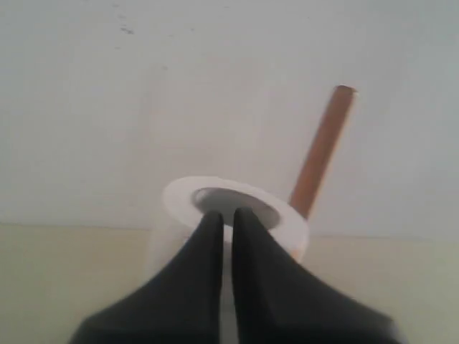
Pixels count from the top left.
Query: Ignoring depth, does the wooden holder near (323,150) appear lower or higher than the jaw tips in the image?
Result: Higher.
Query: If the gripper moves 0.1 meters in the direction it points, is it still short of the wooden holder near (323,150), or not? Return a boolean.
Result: True
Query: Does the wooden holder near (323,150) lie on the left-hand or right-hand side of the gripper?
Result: Right.
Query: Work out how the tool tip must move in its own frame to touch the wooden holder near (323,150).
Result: Right by 0.092 meters, down by 0.045 meters, forward by 0.226 meters.
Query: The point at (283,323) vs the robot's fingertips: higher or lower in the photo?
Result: Lower.
